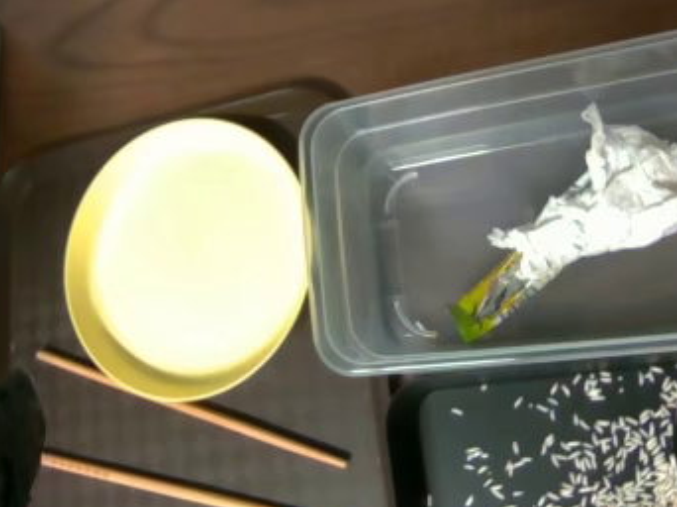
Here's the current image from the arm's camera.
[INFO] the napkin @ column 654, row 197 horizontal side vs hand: Right
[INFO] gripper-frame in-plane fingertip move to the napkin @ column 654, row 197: Right: 15 cm; down: 6 cm
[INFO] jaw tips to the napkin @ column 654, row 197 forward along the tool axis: 21 cm
